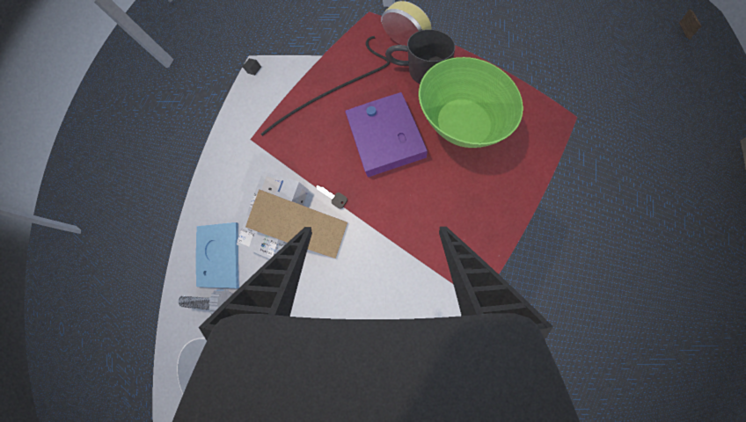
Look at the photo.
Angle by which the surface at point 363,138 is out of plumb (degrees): 90
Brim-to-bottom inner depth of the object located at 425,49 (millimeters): 62
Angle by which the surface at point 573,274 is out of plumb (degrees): 90
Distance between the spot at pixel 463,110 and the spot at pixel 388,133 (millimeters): 125
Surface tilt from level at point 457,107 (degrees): 0
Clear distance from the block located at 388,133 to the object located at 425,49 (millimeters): 44
